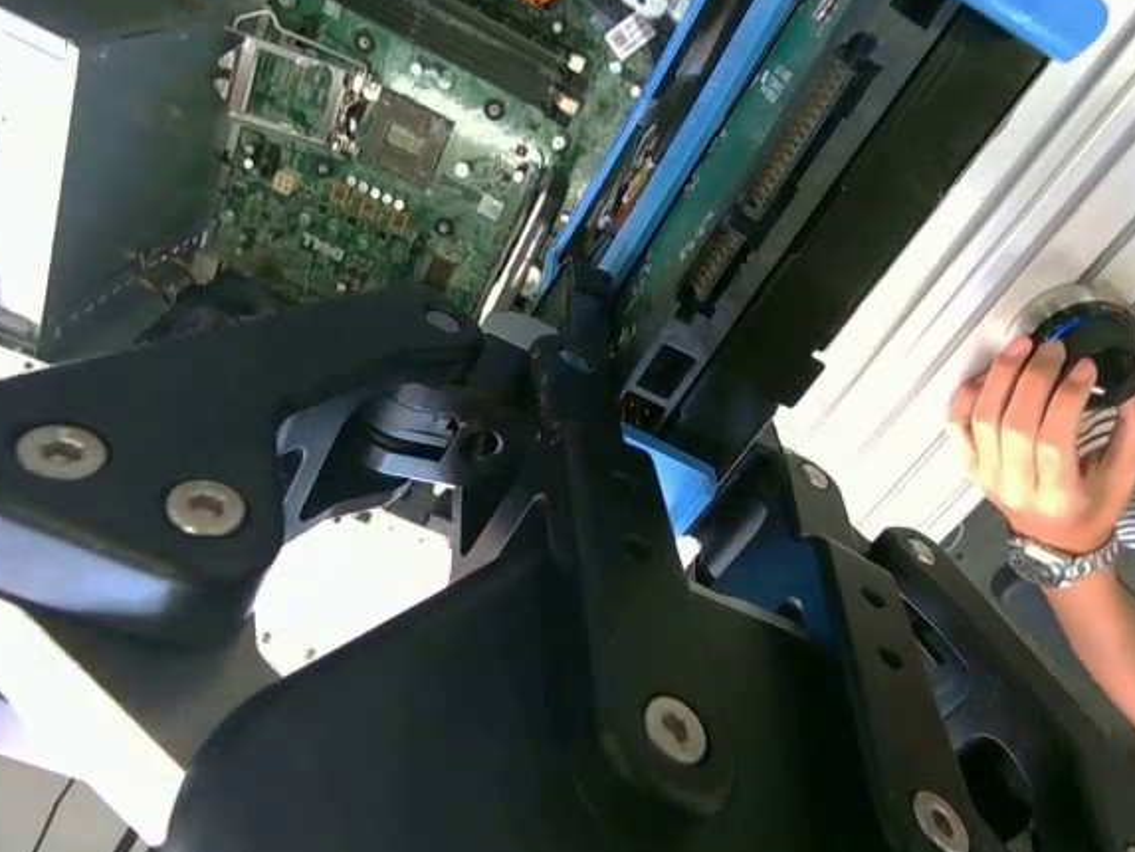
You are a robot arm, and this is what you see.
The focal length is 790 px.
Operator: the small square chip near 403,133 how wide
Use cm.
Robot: 4.5 cm
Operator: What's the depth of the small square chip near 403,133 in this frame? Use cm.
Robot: 43.3 cm
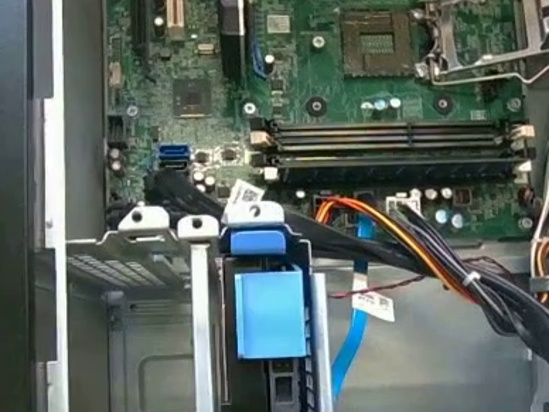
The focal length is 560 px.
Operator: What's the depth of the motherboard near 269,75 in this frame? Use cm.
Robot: 32.5 cm
